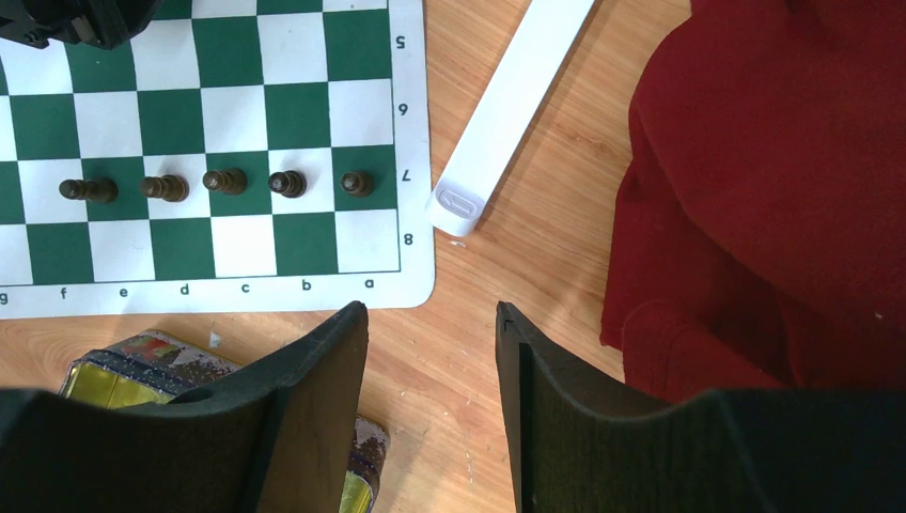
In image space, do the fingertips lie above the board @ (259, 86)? Nope.
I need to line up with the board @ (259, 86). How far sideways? 10.3 centimeters left, approximately.
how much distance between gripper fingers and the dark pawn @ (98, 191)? 22.7 centimeters, roughly.
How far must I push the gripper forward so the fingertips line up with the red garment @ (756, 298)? The red garment: 3.9 centimeters.
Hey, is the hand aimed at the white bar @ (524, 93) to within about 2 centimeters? nope
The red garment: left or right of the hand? Right, as far as I can tell.
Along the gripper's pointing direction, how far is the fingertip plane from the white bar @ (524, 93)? 14.1 centimeters forward.
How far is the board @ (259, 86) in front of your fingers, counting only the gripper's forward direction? 16.0 centimeters.
